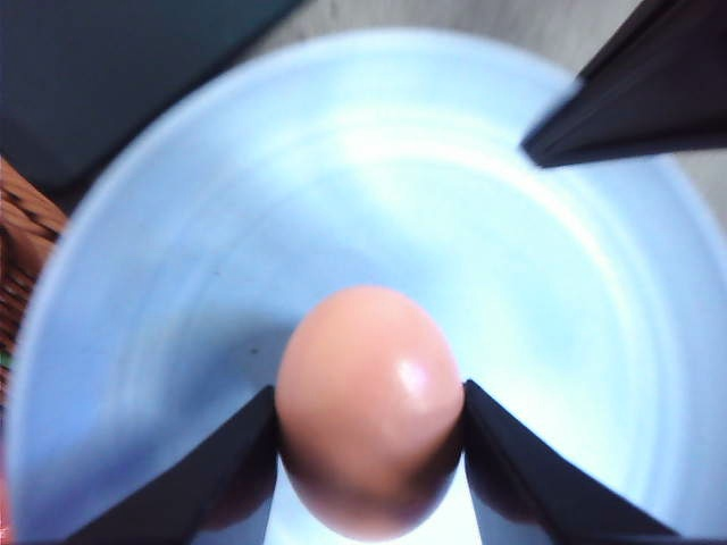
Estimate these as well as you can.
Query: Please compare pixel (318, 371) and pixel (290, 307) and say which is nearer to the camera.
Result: Pixel (318, 371)
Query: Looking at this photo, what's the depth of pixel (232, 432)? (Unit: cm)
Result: 9.6 centimetres
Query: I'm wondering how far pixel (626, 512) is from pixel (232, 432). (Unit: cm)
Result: 6.6 centimetres
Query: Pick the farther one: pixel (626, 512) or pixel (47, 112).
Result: Pixel (47, 112)
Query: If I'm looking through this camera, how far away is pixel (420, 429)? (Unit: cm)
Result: 9.5 centimetres
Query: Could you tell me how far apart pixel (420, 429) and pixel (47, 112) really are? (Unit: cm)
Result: 22.5 centimetres
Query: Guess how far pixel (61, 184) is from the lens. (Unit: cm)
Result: 23.2 centimetres
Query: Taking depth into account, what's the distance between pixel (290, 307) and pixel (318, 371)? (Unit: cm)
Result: 9.8 centimetres
